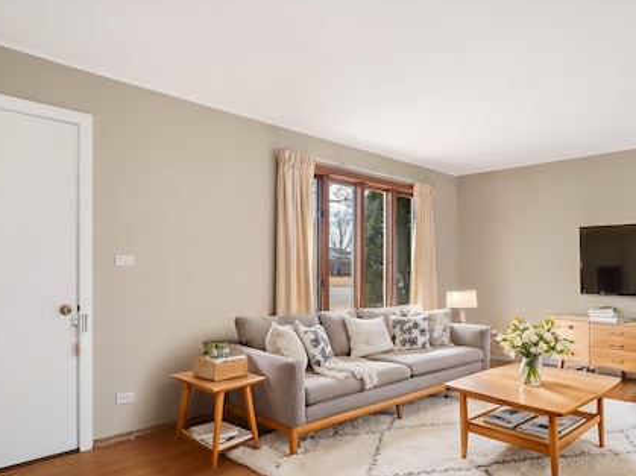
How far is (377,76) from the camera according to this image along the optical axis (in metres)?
3.62

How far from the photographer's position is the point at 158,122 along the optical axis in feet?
13.4

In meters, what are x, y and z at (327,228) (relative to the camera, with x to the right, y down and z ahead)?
(0.12, -0.10, 5.43)

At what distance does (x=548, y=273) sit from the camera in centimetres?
606

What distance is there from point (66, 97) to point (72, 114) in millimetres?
124

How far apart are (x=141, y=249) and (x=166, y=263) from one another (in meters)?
0.22

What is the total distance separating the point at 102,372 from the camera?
3.67 m

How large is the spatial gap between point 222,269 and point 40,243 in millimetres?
1393

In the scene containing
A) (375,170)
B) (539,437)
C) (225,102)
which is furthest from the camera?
(375,170)

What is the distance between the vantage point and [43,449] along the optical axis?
3.40 m

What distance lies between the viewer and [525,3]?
8.39ft

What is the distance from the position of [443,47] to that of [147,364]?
318 centimetres

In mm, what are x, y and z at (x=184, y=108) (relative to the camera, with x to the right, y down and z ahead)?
(-1093, -1072, 4249)

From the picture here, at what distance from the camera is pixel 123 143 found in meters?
3.90

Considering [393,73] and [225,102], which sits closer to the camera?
[393,73]

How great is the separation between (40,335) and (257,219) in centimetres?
199

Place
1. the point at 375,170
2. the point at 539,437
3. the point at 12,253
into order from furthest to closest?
the point at 375,170
the point at 12,253
the point at 539,437

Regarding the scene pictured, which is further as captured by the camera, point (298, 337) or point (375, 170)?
point (375, 170)

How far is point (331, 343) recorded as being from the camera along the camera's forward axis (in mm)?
4497

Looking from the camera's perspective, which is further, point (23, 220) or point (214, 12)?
point (23, 220)

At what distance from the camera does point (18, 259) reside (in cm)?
339

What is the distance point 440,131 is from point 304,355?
272 cm

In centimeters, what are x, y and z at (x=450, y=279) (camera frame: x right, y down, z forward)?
(196, 62, 692)
